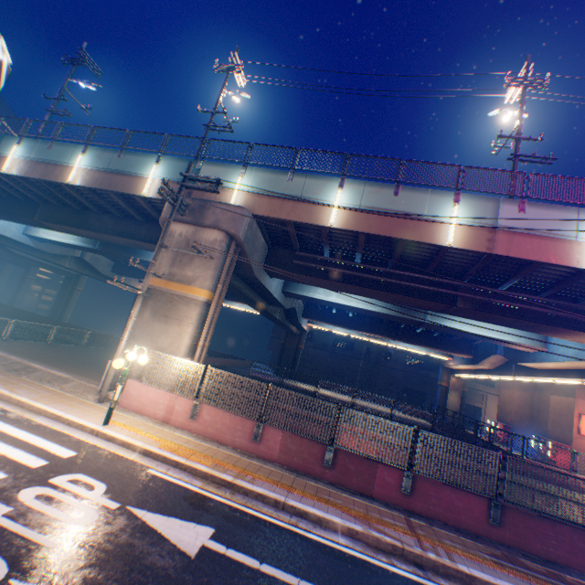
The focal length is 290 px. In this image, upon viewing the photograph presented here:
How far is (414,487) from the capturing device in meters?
8.45

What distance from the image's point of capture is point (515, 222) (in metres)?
12.0

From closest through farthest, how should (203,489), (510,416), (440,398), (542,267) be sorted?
(203,489)
(542,267)
(510,416)
(440,398)

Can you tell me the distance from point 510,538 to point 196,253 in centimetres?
1297

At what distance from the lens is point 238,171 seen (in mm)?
14875

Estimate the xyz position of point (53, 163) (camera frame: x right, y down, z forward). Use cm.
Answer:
(-1407, -761, 1722)

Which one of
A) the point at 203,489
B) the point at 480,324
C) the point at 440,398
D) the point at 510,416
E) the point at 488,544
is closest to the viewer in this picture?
the point at 203,489

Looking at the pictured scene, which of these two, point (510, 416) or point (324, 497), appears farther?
point (510, 416)

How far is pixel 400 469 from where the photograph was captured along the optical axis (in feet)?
28.3

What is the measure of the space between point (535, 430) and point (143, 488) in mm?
34766

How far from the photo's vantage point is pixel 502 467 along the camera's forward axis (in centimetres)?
1703

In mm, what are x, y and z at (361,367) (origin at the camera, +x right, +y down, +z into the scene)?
(11989, 13100, 50812)

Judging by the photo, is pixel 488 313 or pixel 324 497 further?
pixel 488 313

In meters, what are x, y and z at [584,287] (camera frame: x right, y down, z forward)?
(12.79, -0.22, 12.81)

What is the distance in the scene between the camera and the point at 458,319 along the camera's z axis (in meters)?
19.7

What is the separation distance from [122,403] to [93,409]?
1.03m

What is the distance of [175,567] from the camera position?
14.9 feet

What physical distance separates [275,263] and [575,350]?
677 inches

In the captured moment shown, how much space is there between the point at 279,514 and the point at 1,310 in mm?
31861

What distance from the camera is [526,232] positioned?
11836 millimetres

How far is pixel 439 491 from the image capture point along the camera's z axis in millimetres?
8328

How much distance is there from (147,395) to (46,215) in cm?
1864

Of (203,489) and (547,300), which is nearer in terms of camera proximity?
(203,489)
